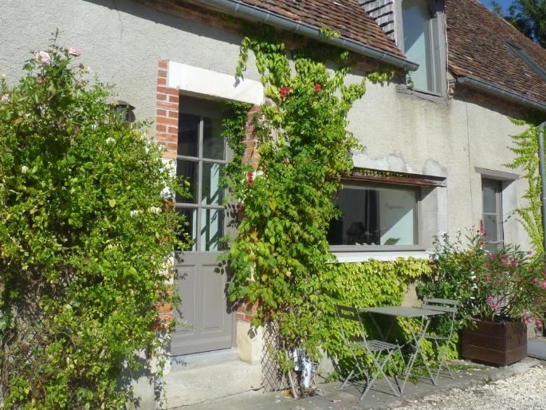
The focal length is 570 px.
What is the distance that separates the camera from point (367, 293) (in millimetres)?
6164

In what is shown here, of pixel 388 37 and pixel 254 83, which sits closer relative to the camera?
pixel 254 83

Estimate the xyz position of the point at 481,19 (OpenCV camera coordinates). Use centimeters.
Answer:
(413, -367, 1127)

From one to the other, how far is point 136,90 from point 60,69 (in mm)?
840

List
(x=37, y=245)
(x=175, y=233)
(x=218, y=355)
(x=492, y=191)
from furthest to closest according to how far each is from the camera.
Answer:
1. (x=492, y=191)
2. (x=218, y=355)
3. (x=175, y=233)
4. (x=37, y=245)

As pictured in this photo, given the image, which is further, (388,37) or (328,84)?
(388,37)

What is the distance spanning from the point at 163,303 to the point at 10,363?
1.19 metres

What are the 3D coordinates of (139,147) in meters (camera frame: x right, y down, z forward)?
(-0.97, -0.42, 4.05)

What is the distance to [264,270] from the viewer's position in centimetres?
519

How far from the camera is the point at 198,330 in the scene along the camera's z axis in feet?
16.8

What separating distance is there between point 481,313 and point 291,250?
312 cm

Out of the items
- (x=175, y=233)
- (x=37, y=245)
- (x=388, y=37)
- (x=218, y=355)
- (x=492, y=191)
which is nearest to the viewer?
(x=37, y=245)

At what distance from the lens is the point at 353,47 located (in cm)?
600

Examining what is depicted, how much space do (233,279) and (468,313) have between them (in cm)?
331

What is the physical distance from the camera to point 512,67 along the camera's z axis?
9.72m

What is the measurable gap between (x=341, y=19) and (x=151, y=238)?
381 centimetres

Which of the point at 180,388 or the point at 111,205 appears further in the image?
the point at 180,388

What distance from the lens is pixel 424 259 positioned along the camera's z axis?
23.0ft

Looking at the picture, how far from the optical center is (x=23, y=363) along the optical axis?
3585 millimetres

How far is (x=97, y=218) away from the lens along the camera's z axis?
3.80 metres

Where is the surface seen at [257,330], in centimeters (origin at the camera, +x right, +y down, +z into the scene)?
(-14, 115, 529)

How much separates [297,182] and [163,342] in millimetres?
1876

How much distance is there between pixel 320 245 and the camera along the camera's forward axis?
5.48m
